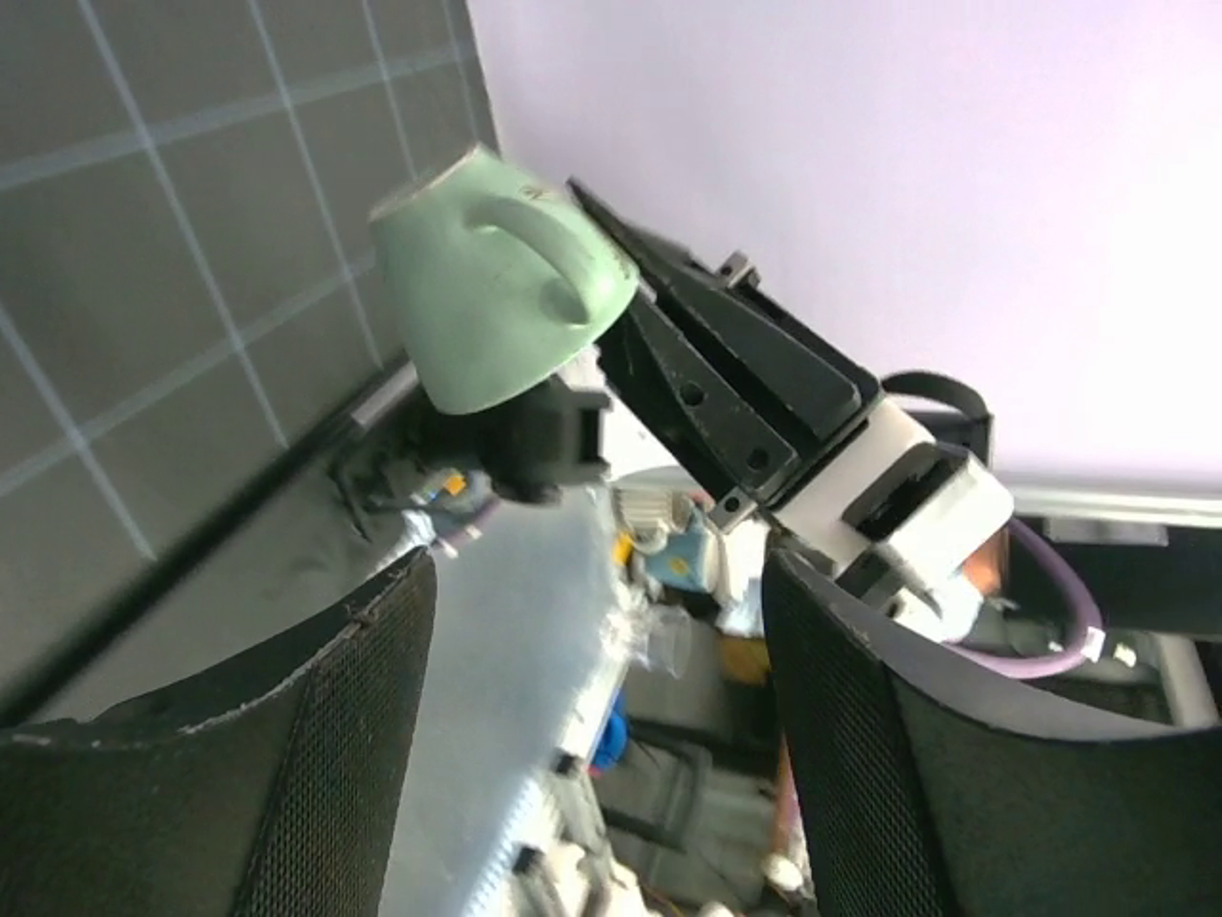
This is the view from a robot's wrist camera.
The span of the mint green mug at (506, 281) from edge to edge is 67mm.
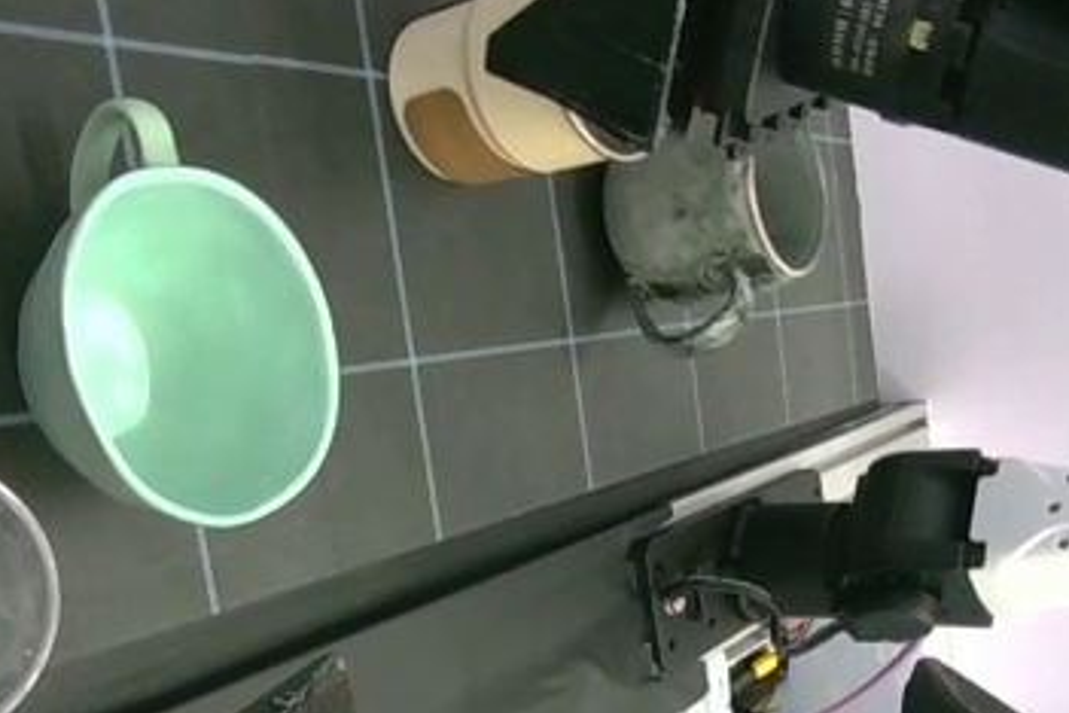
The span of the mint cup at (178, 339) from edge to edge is 87mm.
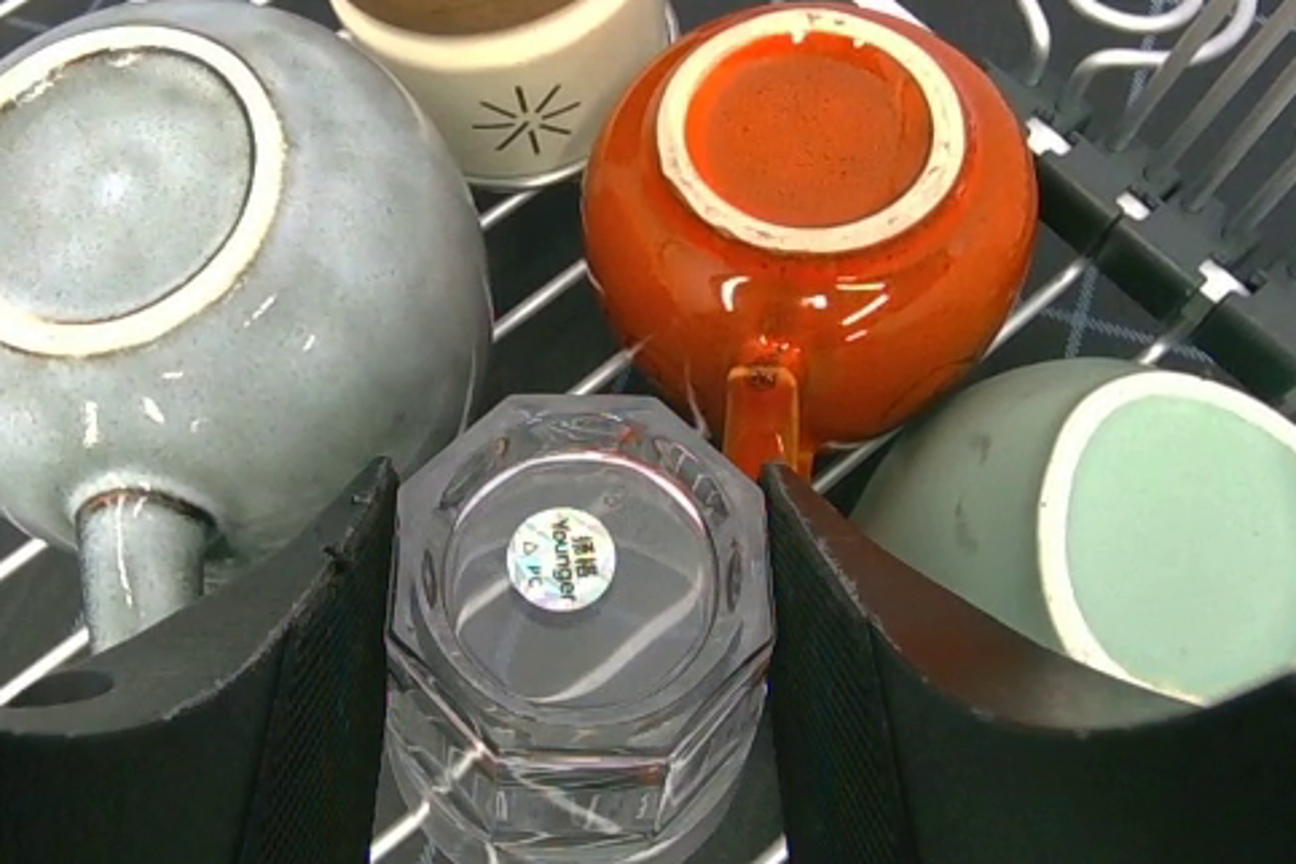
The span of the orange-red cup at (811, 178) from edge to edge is 77mm.
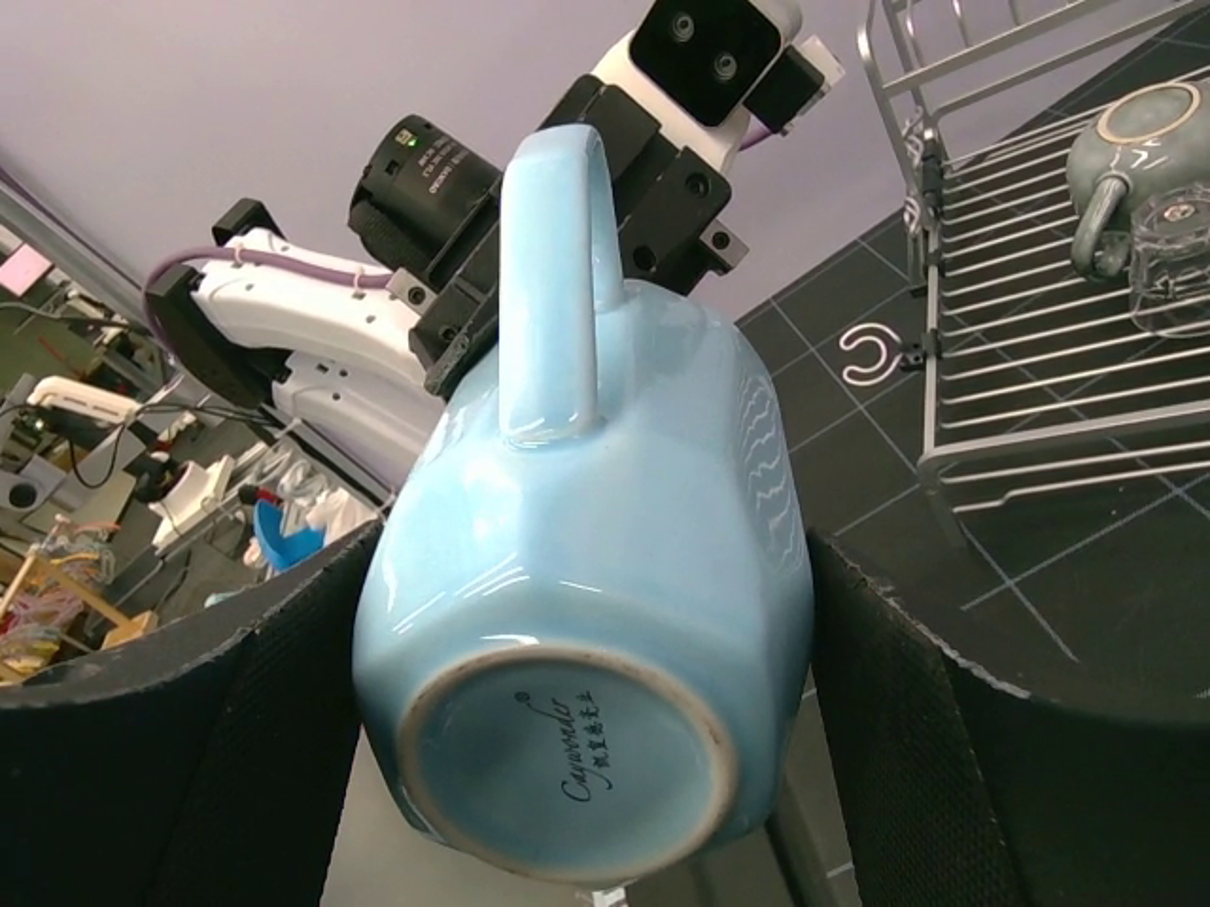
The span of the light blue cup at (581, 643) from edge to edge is 65mm.
